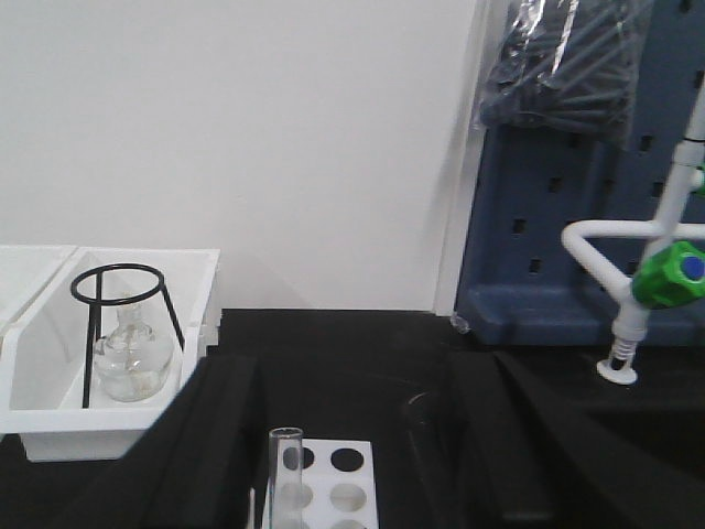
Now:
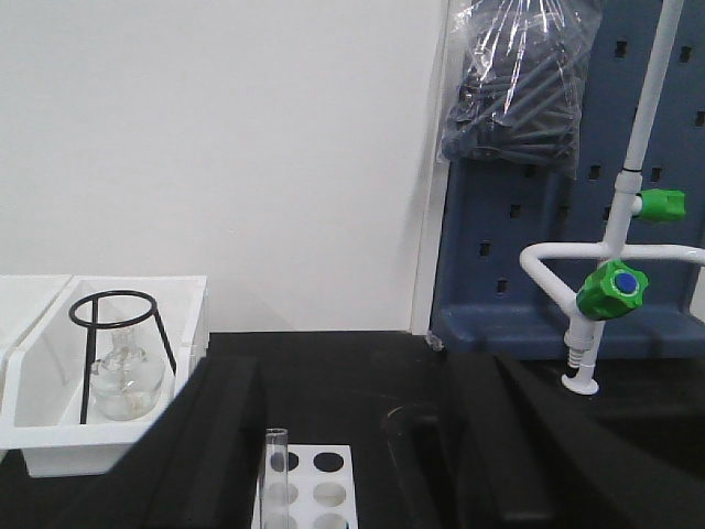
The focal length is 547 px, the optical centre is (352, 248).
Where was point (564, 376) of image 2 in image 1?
[599, 364]
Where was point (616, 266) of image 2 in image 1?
[682, 248]
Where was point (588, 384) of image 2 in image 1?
[626, 373]
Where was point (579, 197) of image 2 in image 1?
[627, 171]
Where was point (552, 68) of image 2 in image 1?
[608, 23]
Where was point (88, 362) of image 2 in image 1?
[90, 341]
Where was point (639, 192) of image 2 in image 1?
[700, 165]
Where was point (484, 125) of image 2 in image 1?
[528, 87]
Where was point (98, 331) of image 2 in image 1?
[102, 307]
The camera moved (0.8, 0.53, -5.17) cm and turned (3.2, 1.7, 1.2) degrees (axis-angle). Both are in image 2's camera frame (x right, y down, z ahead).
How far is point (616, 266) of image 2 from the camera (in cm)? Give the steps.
Same point in image 1: (682, 248)
Lens distortion: small
Corrected for the turn = (682, 248) rotated by (-3.2, -1.7, -1.2) degrees = (661, 272)
Disparity in x = 661 - 616 = 45 px
Pixels from centre = 661 - 352 = 309 px
Depth = (focal length × move right - pixels from centre × move ahead) / disparity = (547 × 0.8 - 309 × (-5.17)) / 45 = (437.6 - (-1597.53)) / 45 = 2035.13 / 45 = 45.2 cm
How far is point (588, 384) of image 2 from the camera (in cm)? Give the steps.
Same point in image 1: (626, 373)
Lens distortion: small
Corrected for the turn = (626, 373) rotated by (-3.2, -1.7, -1.2) degrees = (613, 398)
Disparity in x = 613 - 588 = 25 px
Pixels from centre = 613 - 352 = 261 px
Depth = (focal length × move right - pixels from centre × move ahead) / disparity = (547 × 0.8 - 261 × (-5.17)) / 25 = (437.6 - (-1349.37)) / 25 = 1786.97 / 25 = 71.5 cm
